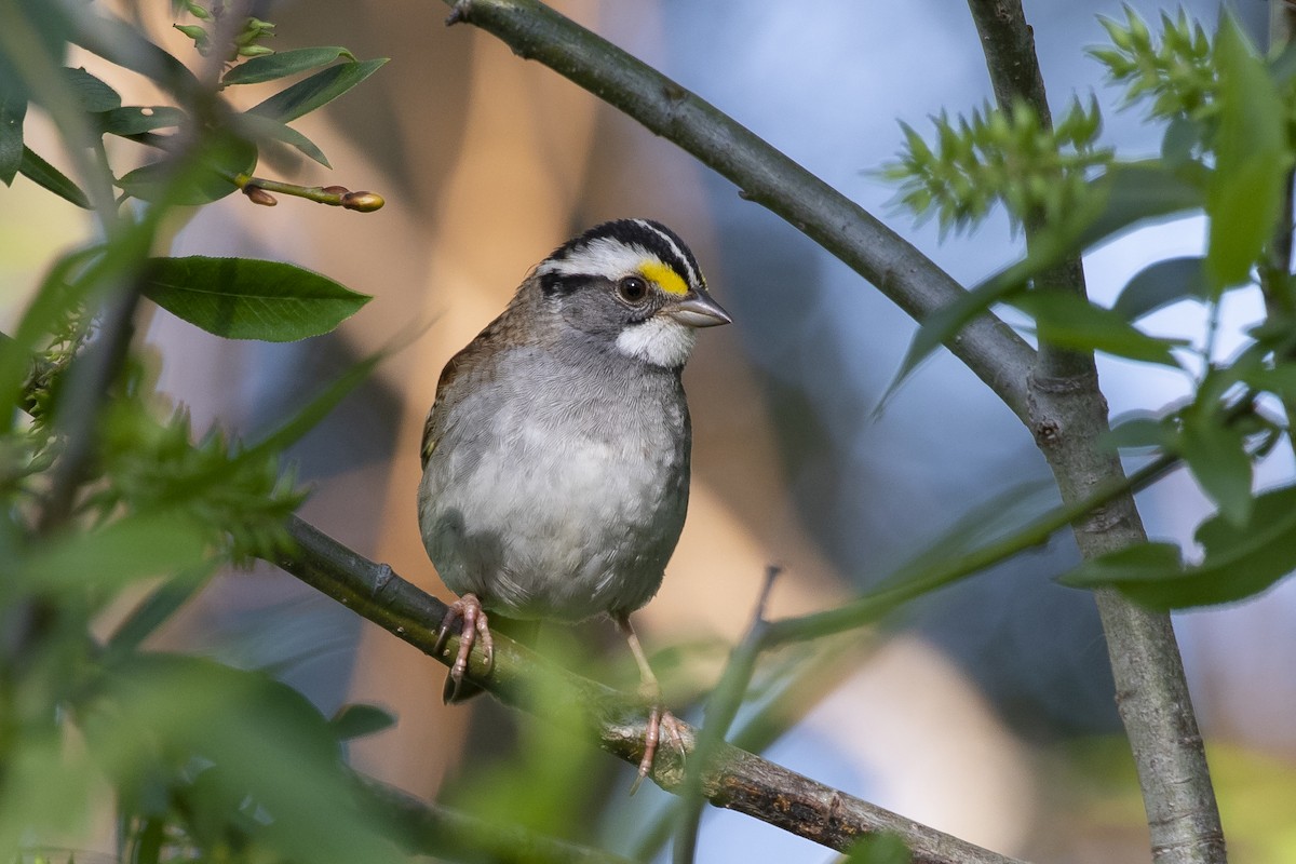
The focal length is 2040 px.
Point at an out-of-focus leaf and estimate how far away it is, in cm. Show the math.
Position in the image: (1065, 240)
Endpoints: (883, 397), (1198, 164)
Span in the image = √((1198 - 883)² + (397 - 164)²) = 392 px
Actual span ≈ 6.6 cm
Depth = focal length × actual span / span in the image = 2040 × 6.6 / 392 = 34.3 cm
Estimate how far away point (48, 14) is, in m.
0.34
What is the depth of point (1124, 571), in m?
0.34
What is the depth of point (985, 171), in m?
0.36
